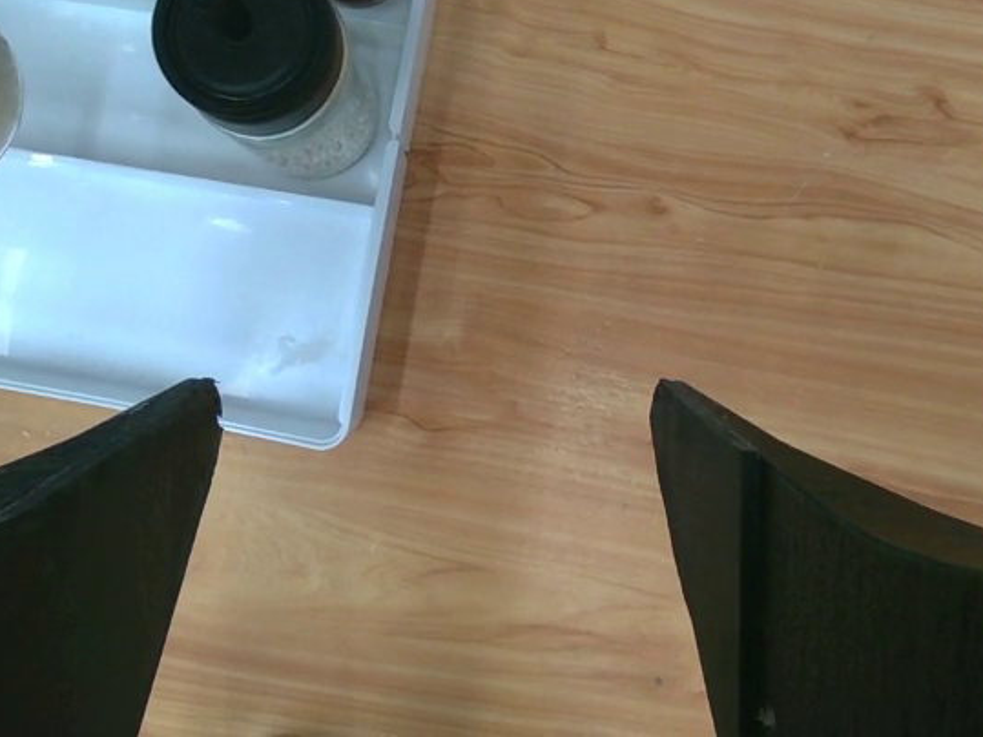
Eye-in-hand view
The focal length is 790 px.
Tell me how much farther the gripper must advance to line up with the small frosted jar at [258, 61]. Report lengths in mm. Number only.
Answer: 147
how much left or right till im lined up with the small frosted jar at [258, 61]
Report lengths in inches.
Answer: 2.5 left
